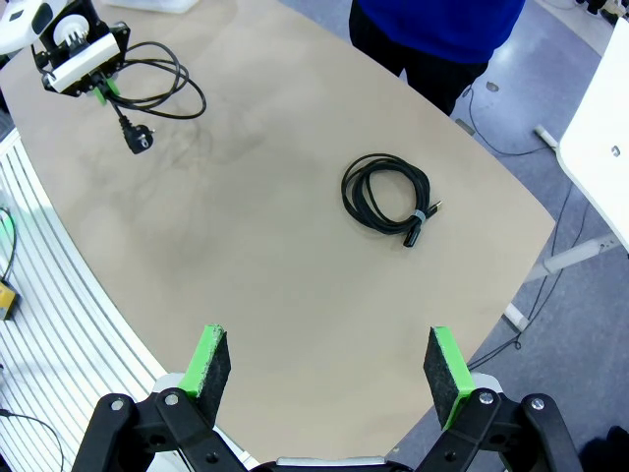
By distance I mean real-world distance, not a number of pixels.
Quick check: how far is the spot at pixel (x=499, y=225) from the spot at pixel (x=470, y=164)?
0.112 m.

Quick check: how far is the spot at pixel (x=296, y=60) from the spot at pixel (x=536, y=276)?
0.967 m.

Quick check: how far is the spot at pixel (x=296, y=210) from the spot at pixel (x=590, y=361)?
1.695 m.

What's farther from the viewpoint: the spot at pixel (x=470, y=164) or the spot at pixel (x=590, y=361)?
The spot at pixel (x=590, y=361).

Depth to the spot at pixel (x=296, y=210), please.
0.506 m.

